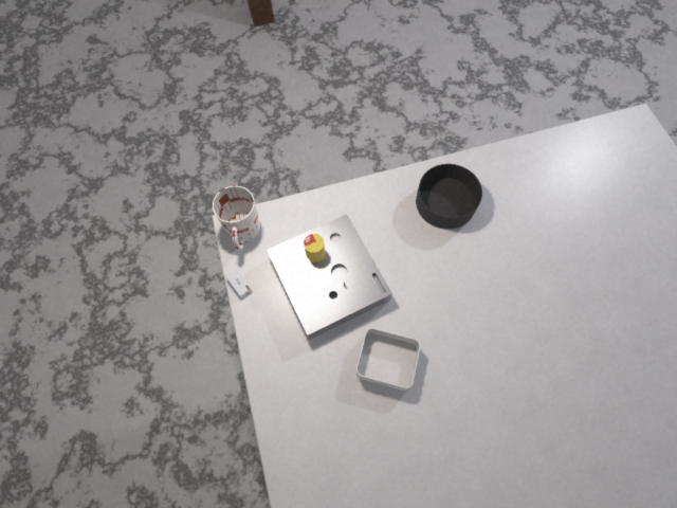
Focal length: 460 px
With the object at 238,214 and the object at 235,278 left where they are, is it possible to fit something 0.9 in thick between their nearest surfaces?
Yes
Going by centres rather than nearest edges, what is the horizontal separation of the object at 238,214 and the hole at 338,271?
9.2 in
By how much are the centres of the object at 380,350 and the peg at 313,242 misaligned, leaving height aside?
9.6 in
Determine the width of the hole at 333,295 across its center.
0.7 in
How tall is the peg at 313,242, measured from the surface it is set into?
1.9 in
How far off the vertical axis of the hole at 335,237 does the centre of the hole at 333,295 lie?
4.7 in
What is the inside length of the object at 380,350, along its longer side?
3.9 in
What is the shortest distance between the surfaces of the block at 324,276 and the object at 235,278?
2.4 in
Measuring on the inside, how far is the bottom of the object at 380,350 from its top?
1.3 in
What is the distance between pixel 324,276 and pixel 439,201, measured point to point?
12.1 in
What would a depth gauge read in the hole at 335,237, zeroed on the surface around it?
0.4 in
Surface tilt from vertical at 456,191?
90°
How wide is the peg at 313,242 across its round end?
1.6 in
